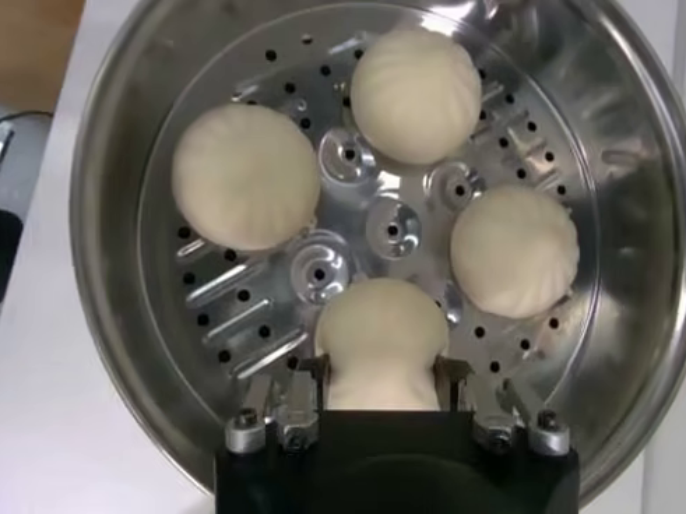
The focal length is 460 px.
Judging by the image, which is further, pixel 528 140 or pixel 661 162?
pixel 528 140

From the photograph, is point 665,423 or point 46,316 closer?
point 46,316

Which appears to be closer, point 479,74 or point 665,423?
point 479,74

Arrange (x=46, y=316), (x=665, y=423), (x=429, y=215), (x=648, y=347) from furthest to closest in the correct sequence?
1. (x=665, y=423)
2. (x=46, y=316)
3. (x=429, y=215)
4. (x=648, y=347)

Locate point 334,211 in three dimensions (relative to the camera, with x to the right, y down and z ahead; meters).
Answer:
(-0.005, -0.026, 0.265)

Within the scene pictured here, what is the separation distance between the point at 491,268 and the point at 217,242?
14.5cm

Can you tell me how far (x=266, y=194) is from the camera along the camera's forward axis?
219 mm

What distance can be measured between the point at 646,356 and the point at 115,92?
0.850 feet

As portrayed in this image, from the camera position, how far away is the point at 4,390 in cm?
36.2

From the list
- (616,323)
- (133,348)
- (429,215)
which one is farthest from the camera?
(429,215)

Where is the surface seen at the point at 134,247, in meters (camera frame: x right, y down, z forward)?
(-0.097, -0.004, 0.218)

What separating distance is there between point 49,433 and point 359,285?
287 millimetres

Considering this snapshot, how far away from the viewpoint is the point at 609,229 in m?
0.252

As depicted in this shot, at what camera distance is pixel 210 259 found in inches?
9.72

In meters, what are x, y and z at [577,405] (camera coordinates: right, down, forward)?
(0.120, 0.076, 0.230)

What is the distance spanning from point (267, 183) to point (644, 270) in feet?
0.629

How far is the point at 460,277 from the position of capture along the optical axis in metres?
0.266

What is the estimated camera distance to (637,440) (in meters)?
0.198

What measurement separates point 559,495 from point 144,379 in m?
0.149

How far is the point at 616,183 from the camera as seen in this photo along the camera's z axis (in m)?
0.247

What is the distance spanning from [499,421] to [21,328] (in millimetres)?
377

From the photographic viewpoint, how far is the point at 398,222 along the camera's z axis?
0.271m

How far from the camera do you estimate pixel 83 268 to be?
0.176 metres
